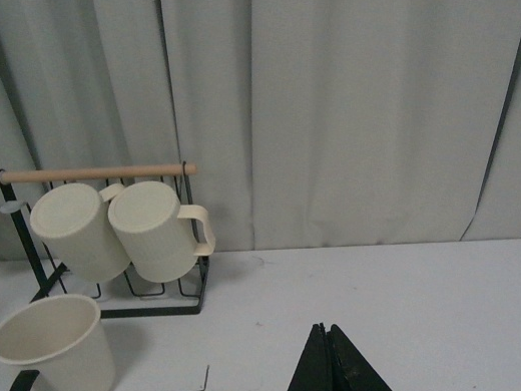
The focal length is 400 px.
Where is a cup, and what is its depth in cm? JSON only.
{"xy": [54, 342], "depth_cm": 42.2}
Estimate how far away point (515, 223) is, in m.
0.637
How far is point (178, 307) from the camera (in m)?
0.509
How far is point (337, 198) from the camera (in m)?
0.585
